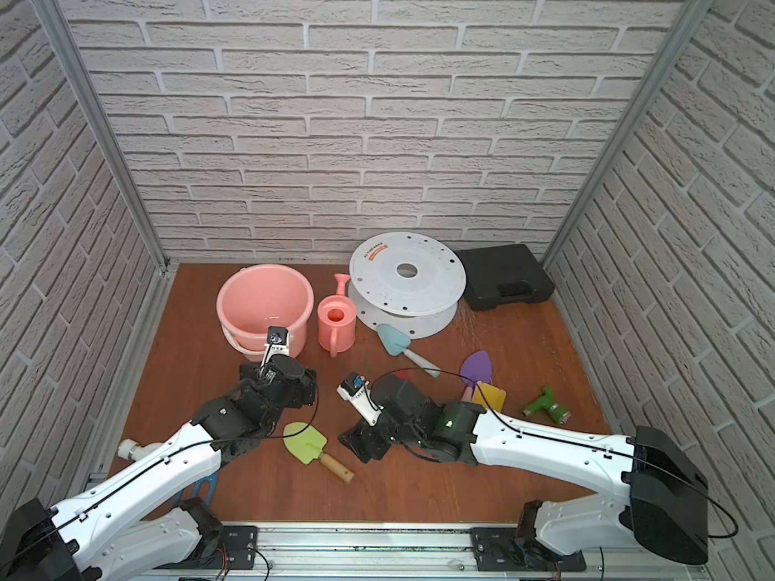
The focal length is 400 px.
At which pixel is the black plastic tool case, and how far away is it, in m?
(497, 275), 1.081 m
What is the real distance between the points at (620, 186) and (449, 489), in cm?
79.9
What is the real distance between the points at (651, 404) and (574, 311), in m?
0.33
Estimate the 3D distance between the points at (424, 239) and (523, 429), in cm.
72.3
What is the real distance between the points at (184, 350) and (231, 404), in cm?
51.9
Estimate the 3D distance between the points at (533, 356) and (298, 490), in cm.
66.4
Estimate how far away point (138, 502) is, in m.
0.45
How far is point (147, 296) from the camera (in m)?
1.19
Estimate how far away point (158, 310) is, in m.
1.13
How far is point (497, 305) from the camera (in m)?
1.11
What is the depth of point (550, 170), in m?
1.03
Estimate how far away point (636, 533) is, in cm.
45.4
